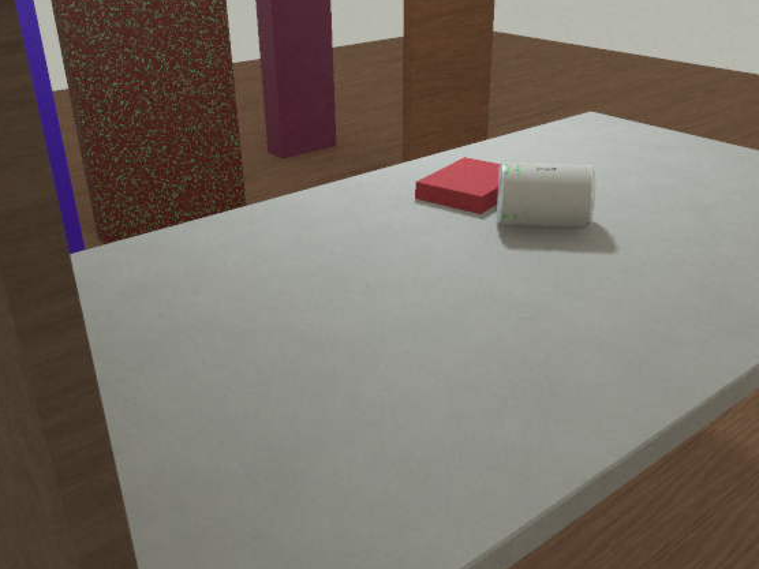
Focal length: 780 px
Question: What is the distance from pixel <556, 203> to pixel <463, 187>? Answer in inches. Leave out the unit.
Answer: 5.6

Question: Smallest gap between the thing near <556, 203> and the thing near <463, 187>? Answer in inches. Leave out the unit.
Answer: 0.5

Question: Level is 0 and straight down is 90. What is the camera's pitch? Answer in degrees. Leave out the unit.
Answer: 27

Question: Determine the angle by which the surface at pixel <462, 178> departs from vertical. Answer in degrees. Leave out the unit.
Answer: 90

